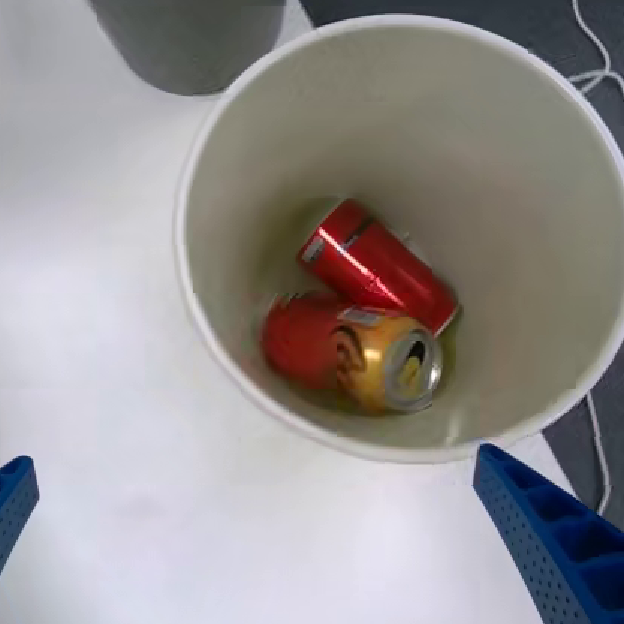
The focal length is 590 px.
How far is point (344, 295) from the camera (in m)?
0.452
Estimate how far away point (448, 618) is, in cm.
44.1
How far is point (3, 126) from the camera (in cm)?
54.2
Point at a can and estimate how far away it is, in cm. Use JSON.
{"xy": [380, 361], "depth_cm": 35.2}
